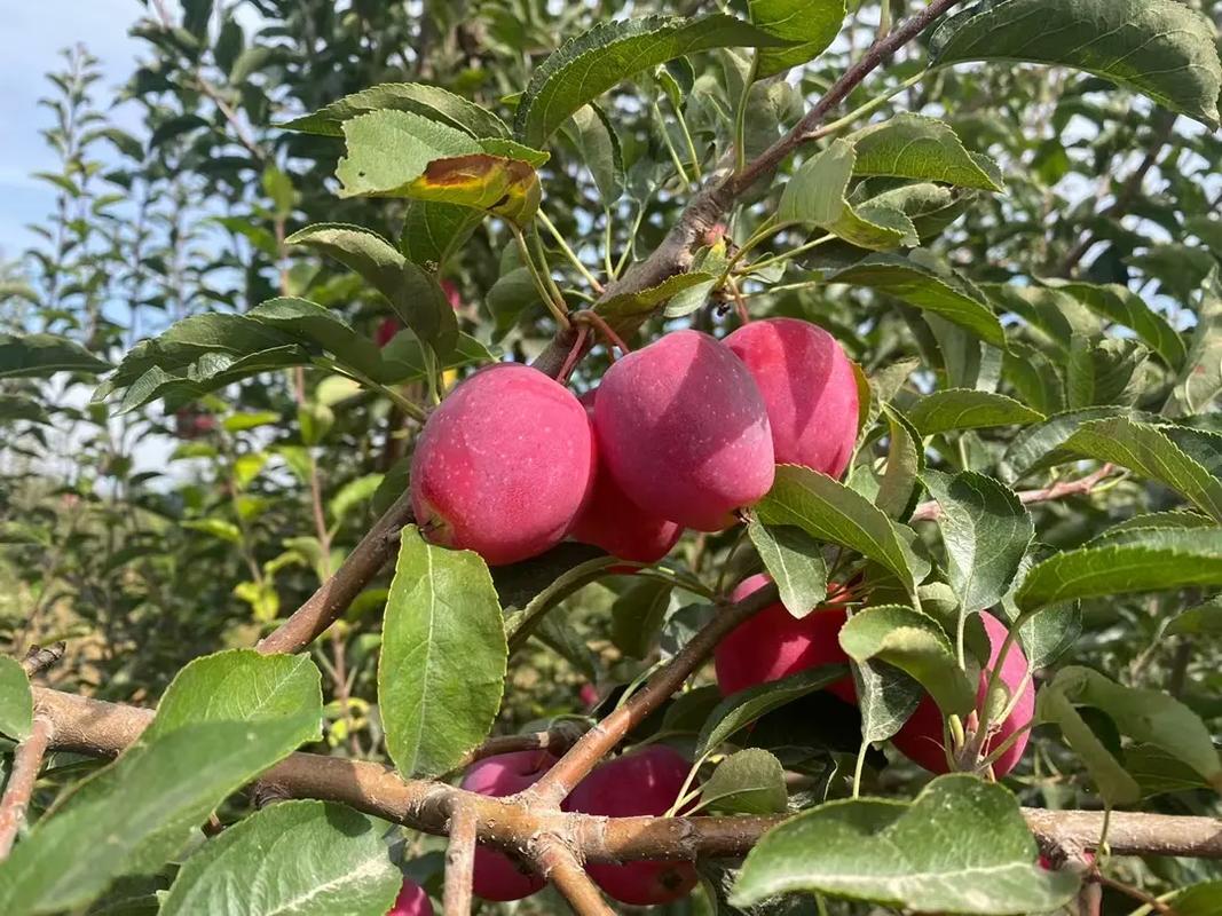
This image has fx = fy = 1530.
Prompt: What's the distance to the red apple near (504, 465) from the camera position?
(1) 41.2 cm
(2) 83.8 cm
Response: (1)

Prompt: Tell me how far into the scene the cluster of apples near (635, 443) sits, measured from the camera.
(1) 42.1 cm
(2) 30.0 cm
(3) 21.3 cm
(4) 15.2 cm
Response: (1)

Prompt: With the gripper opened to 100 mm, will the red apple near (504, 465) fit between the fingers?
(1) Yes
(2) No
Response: (1)

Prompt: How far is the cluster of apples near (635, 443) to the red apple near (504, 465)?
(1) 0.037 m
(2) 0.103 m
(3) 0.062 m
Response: (1)

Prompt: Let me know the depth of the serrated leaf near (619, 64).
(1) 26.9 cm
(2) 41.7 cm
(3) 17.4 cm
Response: (2)

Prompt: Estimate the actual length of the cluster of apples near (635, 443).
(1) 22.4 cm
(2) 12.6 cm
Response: (2)

